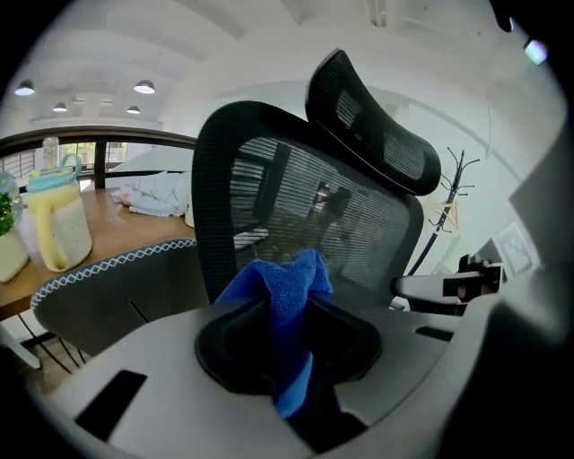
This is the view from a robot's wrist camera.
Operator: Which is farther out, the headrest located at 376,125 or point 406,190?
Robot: point 406,190
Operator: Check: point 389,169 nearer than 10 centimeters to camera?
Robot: No.
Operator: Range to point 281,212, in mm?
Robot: 173
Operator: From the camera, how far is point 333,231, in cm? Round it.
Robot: 21
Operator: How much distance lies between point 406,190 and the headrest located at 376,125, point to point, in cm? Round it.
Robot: 16
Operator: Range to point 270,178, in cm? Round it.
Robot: 15
